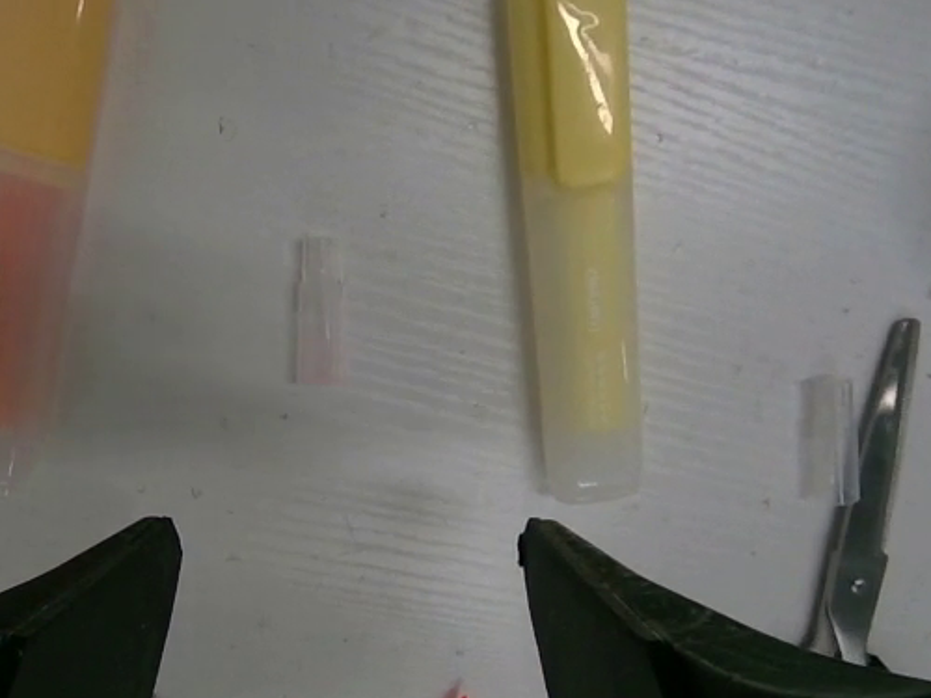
(1) Would the horizontal pixel coordinate of the centre be smaller than that of the scissors?
Solution: Yes.
(2) Going by the picture, should the scissors be shifted left or right to make it more off-centre?
Solution: Right.
(3) If this photo were mirrored left-to-right, would the yellow highlighter at x=568, y=41 appear on the right or left of the orange highlighter at x=40, y=47?
Solution: Left.
(4) If a pointer landed on the orange highlighter at x=40, y=47 when it was meant for the yellow highlighter at x=568, y=41, which direction would correct it, right or left?
Solution: Right.
(5) If the screen darkens row by row starting at the top, which of the yellow highlighter at x=568, y=41 or the scissors goes dark first?
Solution: The yellow highlighter.
